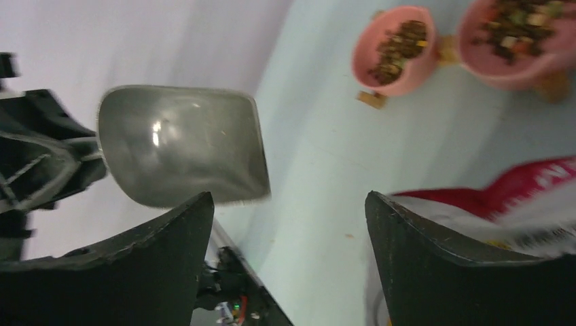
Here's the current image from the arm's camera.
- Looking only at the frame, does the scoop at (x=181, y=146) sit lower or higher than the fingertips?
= higher
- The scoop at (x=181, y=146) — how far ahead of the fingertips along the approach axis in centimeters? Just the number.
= 5.1
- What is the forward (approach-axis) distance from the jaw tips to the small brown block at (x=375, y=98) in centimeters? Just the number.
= 28.9
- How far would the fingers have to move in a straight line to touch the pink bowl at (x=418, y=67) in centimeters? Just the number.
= 32.6
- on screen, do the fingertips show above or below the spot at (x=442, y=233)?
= above
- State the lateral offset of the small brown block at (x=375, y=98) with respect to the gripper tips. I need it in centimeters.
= right: 13.3
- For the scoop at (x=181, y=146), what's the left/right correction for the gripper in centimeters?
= left: 7.3
